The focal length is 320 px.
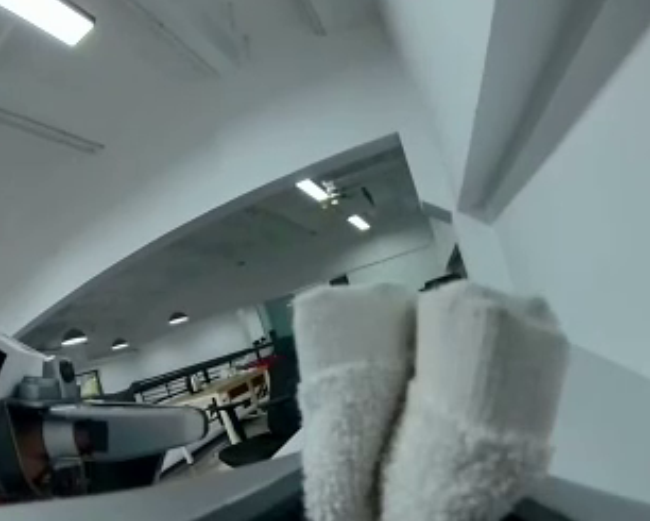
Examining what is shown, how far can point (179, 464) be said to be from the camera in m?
3.26

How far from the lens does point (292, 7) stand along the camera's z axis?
2208 millimetres

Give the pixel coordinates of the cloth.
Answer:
(430, 430)

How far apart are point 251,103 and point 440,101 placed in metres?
1.77

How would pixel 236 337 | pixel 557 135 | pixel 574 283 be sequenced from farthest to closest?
pixel 236 337, pixel 574 283, pixel 557 135

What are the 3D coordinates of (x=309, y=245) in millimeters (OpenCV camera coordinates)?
(-315, -291, 6321)

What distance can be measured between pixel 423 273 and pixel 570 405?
562.7 centimetres

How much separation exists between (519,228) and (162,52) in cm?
286.9

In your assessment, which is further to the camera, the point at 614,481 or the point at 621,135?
the point at 621,135

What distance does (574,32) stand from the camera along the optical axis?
1.387 feet

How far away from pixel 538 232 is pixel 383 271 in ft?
17.21

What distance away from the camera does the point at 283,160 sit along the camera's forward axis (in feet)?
7.56

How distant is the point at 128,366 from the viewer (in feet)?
22.20

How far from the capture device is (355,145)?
2.12 meters

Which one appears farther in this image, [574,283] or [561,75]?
[574,283]

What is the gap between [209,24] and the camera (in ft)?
6.97

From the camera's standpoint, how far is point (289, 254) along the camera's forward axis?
637.1 cm

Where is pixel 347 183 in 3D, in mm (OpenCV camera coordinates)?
(287, -1050, 4380)
